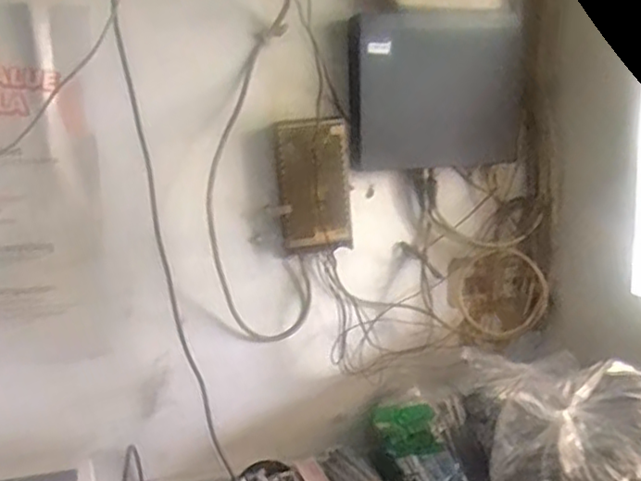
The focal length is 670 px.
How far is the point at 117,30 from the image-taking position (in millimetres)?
872

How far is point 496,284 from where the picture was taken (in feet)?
3.879

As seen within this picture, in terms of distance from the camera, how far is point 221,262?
102.4 centimetres

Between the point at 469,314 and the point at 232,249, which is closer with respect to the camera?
the point at 232,249

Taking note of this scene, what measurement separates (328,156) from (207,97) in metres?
0.200

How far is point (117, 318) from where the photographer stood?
0.986m

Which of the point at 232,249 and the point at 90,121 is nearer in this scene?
the point at 90,121

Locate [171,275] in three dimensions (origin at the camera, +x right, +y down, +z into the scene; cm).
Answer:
(-22.6, 5.4, 100.2)

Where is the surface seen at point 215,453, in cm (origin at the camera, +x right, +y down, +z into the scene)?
(-16.7, 33.9, 105.2)

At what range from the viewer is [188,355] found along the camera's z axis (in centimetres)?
103.7

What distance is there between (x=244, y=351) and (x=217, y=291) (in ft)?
0.367

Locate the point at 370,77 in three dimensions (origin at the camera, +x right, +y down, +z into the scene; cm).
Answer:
(7.4, -24.7, 101.9)

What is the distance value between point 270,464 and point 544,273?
54.9 cm

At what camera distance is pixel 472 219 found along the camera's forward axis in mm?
1150

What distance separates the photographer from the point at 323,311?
108.3 cm

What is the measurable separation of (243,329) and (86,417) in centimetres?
27.4

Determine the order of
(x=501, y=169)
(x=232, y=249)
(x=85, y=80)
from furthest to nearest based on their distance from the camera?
(x=501, y=169), (x=232, y=249), (x=85, y=80)

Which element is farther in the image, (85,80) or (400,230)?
(400,230)

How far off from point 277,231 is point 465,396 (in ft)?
1.221

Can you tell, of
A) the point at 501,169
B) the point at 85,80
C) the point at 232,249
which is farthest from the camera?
the point at 501,169

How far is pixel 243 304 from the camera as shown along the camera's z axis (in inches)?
41.31

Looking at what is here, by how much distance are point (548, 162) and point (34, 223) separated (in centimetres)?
82.1

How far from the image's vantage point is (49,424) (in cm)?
97.9
